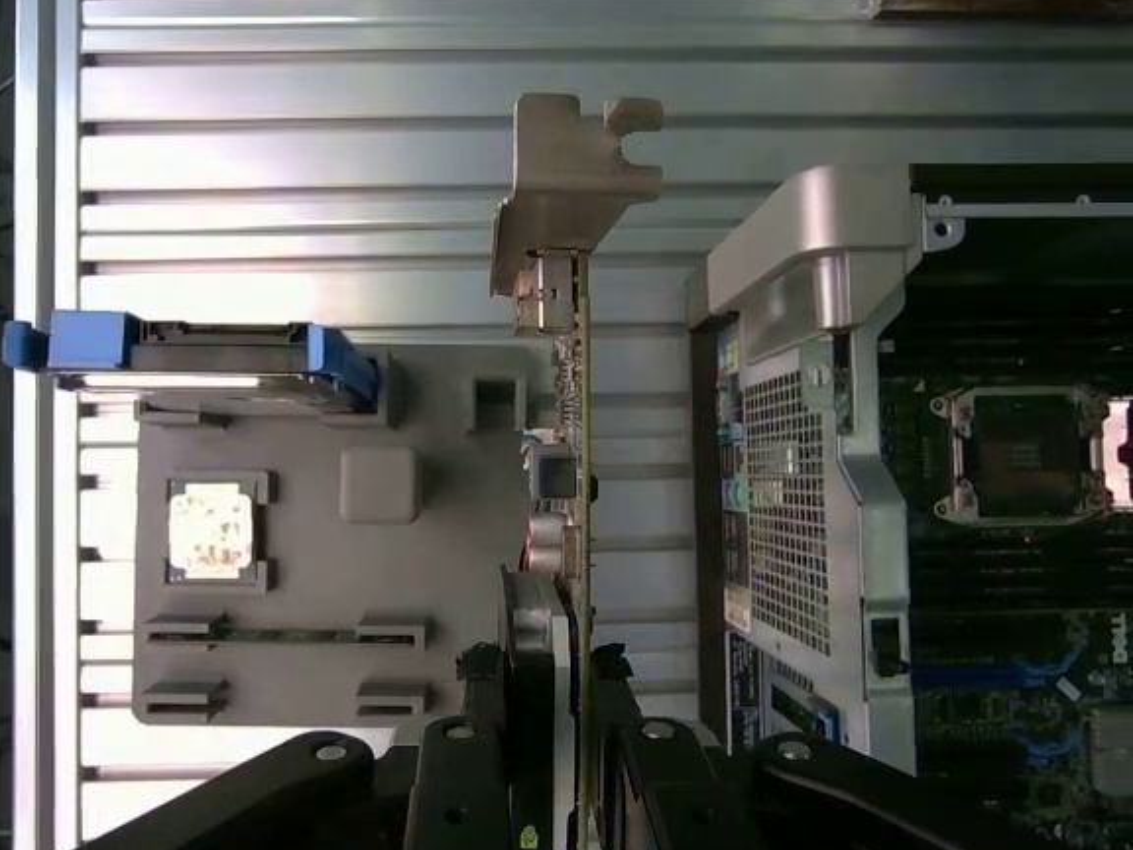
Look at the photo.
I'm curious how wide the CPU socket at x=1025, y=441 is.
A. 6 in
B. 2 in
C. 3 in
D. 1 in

C

